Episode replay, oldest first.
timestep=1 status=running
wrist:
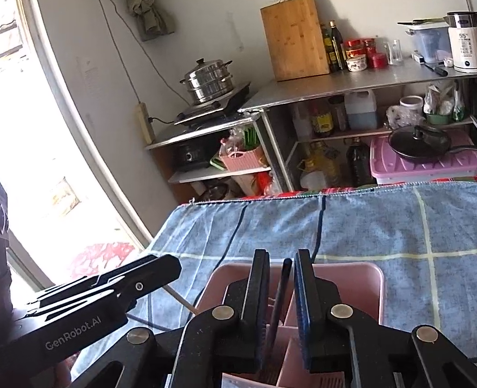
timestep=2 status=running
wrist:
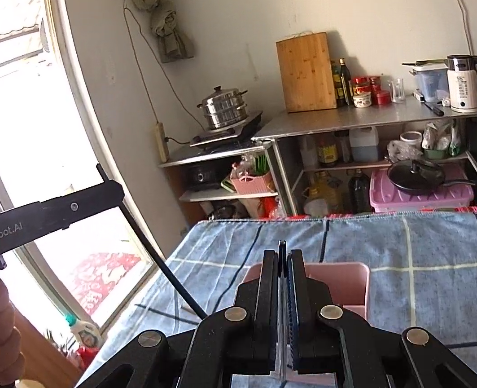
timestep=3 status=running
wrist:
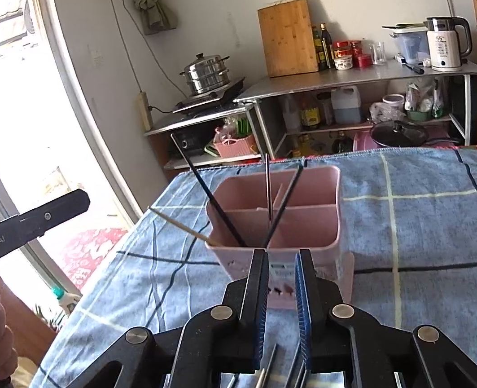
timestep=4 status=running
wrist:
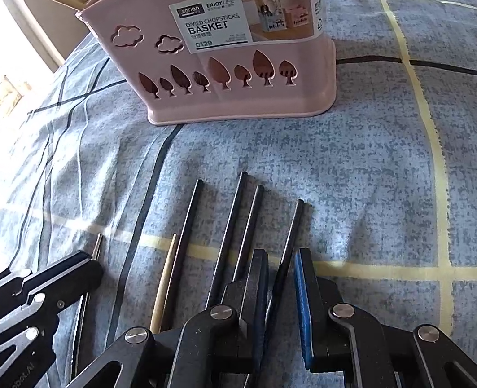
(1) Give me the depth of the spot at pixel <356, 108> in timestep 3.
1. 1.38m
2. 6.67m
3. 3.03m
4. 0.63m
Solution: 1
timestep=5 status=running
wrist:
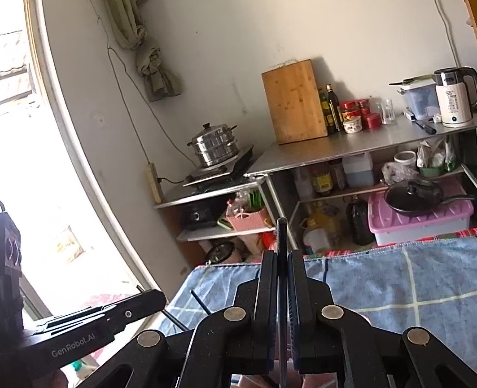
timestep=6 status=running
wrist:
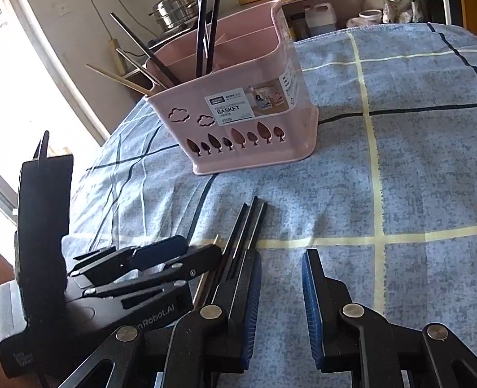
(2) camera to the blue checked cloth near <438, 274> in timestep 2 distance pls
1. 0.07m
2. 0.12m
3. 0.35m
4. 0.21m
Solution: 3
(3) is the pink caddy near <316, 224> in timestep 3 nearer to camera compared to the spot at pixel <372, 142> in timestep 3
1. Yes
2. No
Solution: 1
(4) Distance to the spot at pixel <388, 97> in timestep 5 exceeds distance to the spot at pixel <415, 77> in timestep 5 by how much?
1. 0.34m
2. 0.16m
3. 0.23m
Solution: 3
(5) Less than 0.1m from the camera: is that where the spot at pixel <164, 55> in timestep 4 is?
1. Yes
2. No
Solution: 2
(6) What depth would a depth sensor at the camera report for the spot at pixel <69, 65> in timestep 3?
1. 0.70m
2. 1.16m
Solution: 2
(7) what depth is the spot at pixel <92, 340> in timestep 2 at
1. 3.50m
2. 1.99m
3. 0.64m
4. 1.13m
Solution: 4
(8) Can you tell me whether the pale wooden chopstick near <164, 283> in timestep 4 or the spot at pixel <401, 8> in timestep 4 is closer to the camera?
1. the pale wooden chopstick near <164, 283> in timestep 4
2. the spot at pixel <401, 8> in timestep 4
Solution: 1
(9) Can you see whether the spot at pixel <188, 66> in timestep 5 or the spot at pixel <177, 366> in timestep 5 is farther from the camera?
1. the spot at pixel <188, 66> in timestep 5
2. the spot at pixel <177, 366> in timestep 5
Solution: 1
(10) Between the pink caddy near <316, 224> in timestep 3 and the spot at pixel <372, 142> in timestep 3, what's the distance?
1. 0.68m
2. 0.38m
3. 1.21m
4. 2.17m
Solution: 3
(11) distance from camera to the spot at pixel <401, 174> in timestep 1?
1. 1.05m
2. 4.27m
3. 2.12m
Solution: 1
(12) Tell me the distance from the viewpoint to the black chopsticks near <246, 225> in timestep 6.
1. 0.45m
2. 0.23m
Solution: 2
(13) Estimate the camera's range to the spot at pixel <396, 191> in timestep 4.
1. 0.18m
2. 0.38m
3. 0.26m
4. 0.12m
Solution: 4
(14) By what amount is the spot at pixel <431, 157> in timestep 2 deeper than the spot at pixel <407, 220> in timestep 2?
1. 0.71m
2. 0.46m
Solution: 1
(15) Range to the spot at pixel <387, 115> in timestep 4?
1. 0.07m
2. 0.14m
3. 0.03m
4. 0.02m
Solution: 2
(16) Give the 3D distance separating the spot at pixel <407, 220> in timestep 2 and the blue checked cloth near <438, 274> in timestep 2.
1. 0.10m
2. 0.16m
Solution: 2
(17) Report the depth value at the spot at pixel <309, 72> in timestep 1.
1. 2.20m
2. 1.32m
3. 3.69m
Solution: 2
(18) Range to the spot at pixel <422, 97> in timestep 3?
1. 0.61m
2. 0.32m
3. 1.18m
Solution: 3
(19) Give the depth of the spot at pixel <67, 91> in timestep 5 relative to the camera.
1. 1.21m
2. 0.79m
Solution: 1
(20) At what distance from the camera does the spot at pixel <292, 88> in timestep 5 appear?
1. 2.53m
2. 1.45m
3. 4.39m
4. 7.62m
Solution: 2
